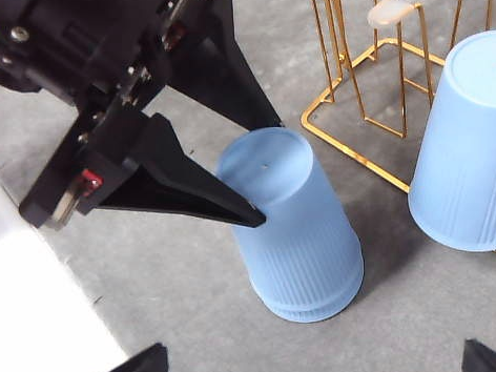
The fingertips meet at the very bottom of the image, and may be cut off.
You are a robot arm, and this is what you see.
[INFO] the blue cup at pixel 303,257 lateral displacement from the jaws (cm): left 0.8
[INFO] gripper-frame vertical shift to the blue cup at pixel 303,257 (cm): down 3.7
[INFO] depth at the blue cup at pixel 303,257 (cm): 27.8
